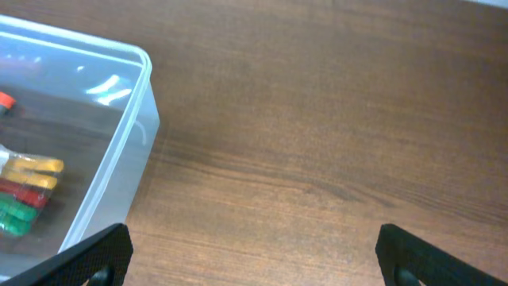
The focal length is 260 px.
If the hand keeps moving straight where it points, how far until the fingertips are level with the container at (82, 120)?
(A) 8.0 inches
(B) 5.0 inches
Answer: (A)
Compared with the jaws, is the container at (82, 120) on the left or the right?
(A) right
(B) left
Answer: (B)
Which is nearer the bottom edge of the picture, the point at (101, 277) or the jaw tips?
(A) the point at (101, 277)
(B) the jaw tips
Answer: (A)
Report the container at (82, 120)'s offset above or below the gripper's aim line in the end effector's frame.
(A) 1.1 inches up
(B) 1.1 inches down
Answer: (B)
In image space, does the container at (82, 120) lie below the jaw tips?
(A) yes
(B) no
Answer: (B)
